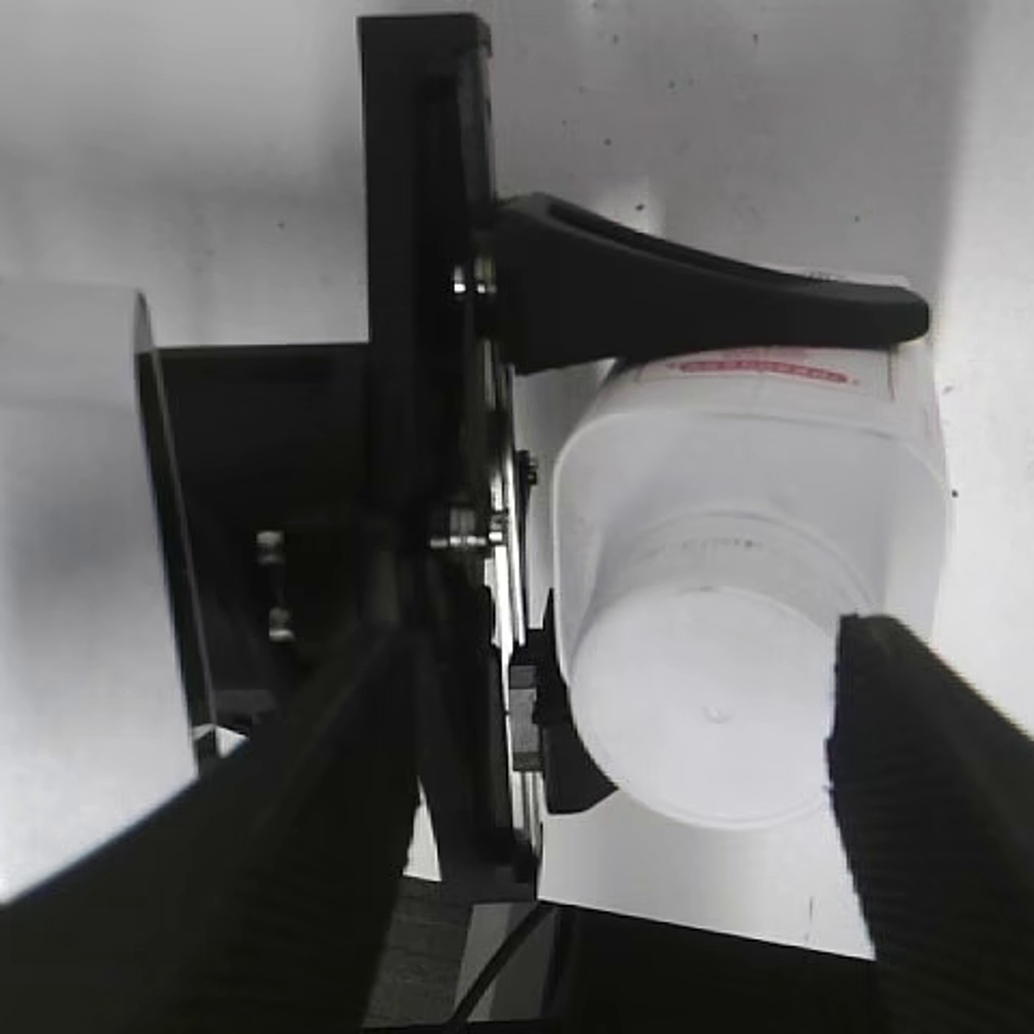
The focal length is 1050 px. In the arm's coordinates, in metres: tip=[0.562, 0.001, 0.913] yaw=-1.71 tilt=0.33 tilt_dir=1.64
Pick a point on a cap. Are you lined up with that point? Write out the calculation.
Cap: pixel (707, 699)
Going straight down, the gripper lands at: (644, 662)
Error right in the picture ≈ 0.008 m
Error up in the picture ≈ -0.004 m
Picture right, in the arm's axes = (cos(yaw), sin(yaw)) = (cos(-1.71), sin(-1.71)) = (-0.139, -0.990)
Picture up, in the arm's axes = (-sin(yaw), cos(yaw)) = (0.990, -0.139)
Move = error right * picture right + error up * picture up = 0.008 * (-0.139, -0.990) + (-0.004) * (0.990, -0.139) = (-0.005, -0.007) m
Target = tip + move = (0.562, 0.001) + (-0.005, -0.007) = (0.557, -0.006) m
Length of the move = sqrt((-0.005)^2 + (-0.007)^2) = 0.009 m
Lined up (within 0.02 m)? 0.009 < 0.02, so yes
